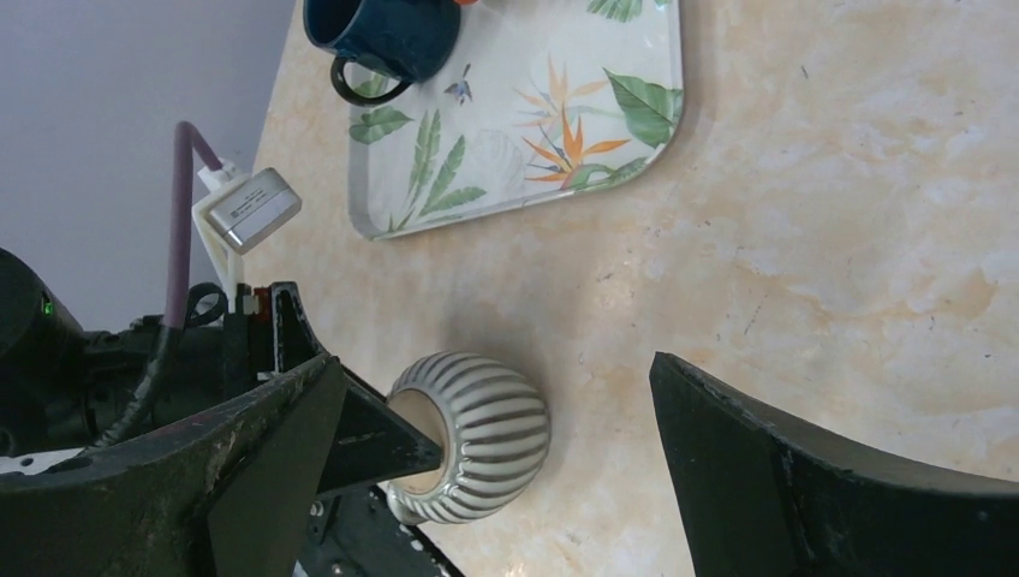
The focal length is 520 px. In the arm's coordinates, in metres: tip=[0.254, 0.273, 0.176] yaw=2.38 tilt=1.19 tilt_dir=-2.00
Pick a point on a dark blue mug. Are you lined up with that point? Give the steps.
Dark blue mug: at (387, 35)
Spot straight below the gripper: (696, 377)
Error right in the image ~ -0.173 m
Error up in the image ~ 0.241 m
Image right, in the arm's axes = (cos(yaw), sin(yaw)) = (cos(2.38), sin(2.38)) = (-0.724, 0.690)
Image up, in the arm's axes = (-sin(yaw), cos(yaw)) = (-0.690, -0.724)
Move = error right * image right + error up * image up = -0.173 * (-0.724, 0.690) + 0.241 * (-0.690, -0.724) = (-0.041, -0.294) m
New position = tip + move = (0.254, 0.273) + (-0.041, -0.294) = (0.213, -0.021) m
Length of the move = sqrt((-0.041)**2 + (-0.294)**2) = 0.297 m
Lined up (within 0.02 m)? 0.297 >= 0.02, so no
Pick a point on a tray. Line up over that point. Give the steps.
Tray: at (542, 119)
Spot straight below the gripper: (696, 377)
Error right in the image ~ -0.086 m
Error up in the image ~ 0.173 m
Image right, in the arm's axes = (cos(yaw), sin(yaw)) = (cos(2.38), sin(2.38)) = (-0.724, 0.690)
Image up, in the arm's axes = (-sin(yaw), cos(yaw)) = (-0.690, -0.724)
Move = error right * image right + error up * image up = -0.086 * (-0.724, 0.690) + 0.173 * (-0.690, -0.724) = (-0.057, -0.185) m
New position = tip + move = (0.254, 0.273) + (-0.057, -0.185) = (0.197, 0.088) m
Length of the move = sqrt((-0.057)**2 + (-0.185)**2) = 0.194 m
Lined up before the move (within 0.02 m)? 0.194 >= 0.02, so no
